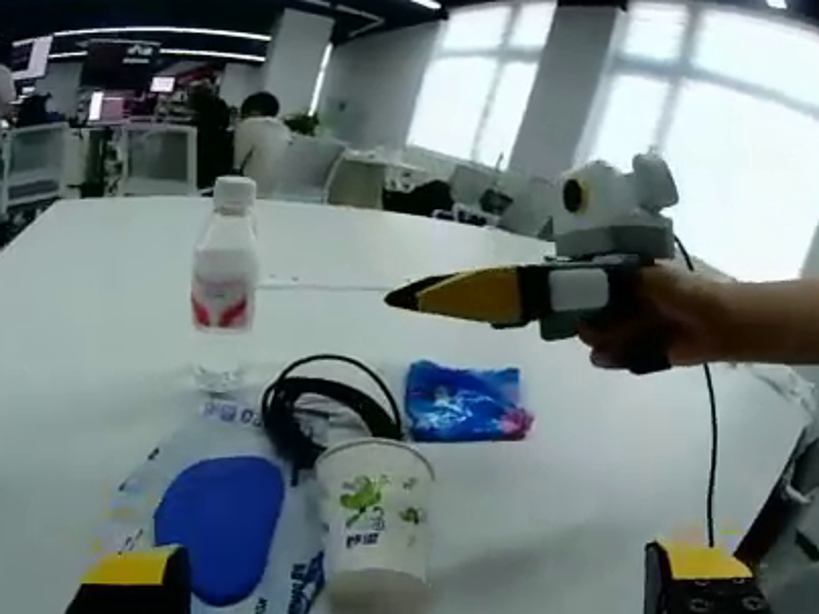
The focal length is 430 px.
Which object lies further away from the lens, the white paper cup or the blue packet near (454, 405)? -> blue packet
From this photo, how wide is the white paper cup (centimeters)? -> 5.6
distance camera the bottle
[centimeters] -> 29.4
